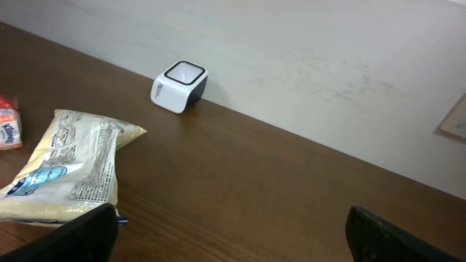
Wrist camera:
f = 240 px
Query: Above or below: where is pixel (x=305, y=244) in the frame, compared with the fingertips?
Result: below
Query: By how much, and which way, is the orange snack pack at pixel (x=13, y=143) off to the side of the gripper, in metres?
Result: left 0.291 metres
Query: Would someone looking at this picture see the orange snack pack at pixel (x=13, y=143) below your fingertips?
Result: no
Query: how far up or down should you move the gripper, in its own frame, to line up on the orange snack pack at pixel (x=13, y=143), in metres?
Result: down 0.074 metres
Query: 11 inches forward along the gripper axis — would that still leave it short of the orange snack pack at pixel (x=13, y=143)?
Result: no
